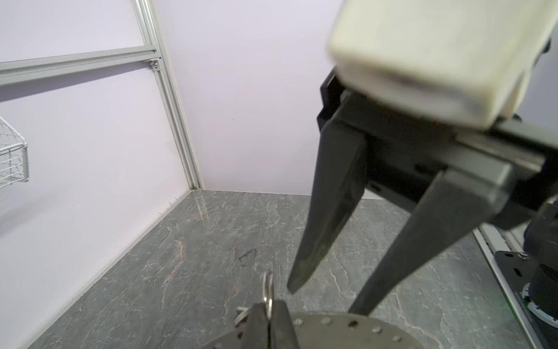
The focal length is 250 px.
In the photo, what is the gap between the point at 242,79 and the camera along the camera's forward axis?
0.650m

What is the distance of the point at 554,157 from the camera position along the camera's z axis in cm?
9.5

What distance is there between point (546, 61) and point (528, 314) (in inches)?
17.26

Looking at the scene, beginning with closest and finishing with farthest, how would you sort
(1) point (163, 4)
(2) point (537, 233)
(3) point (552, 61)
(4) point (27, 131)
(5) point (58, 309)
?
(2) point (537, 233) → (4) point (27, 131) → (5) point (58, 309) → (3) point (552, 61) → (1) point (163, 4)

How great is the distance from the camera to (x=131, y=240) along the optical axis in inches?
23.57

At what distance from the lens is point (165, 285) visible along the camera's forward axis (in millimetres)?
466

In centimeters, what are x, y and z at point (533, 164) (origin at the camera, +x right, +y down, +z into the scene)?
(9.2, -0.3, 9.7)

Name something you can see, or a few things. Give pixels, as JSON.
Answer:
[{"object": "keyring", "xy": [268, 289]}]

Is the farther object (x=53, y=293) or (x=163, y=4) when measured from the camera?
(x=163, y=4)

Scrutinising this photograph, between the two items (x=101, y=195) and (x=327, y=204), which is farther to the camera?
(x=101, y=195)

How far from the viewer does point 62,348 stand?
377 mm

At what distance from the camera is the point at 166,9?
62.5cm

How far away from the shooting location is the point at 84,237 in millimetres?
507

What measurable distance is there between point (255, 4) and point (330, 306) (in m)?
0.595

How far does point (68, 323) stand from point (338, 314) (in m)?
0.540

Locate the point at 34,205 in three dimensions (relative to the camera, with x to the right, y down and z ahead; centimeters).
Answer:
(-44.6, 5.3, 42.5)

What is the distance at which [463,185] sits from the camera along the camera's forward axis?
9.5 centimetres

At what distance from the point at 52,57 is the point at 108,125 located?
0.527 feet
